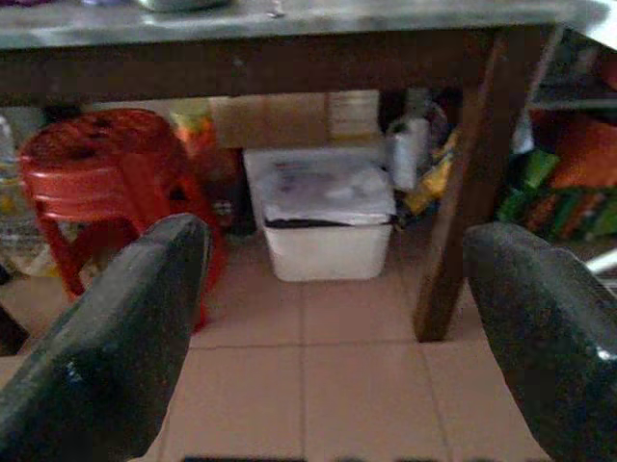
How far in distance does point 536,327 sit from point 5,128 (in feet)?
4.176

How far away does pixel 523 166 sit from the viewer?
0.949 meters

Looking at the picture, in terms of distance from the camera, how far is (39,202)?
74.8 cm

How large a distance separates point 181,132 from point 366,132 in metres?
0.512

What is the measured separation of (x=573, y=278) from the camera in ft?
0.228

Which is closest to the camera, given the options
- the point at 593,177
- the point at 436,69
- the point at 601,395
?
the point at 601,395

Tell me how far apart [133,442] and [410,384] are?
2.860 ft

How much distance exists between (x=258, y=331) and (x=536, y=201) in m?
0.769

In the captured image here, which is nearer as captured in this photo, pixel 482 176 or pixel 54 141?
pixel 482 176

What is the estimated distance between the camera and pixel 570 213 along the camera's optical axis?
101.5 centimetres

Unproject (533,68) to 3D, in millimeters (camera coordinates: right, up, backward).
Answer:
(281, 197, -489)

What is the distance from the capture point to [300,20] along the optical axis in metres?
0.431

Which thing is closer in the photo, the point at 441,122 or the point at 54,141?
the point at 54,141

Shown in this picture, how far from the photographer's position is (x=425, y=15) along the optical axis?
431 mm

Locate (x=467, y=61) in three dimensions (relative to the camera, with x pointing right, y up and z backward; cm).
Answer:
(19.7, 20.6, -48.8)

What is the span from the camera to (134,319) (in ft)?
0.203

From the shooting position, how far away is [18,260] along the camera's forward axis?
1.077 meters

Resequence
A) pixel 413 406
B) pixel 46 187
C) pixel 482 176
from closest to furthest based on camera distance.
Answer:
1. pixel 482 176
2. pixel 46 187
3. pixel 413 406

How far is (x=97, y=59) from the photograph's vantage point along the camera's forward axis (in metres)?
0.479

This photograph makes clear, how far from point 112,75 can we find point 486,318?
1.771 ft

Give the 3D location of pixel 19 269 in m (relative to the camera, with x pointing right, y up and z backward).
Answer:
(-0.831, -0.127, -1.117)

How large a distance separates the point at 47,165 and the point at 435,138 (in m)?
0.865

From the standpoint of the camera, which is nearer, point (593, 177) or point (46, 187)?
point (46, 187)
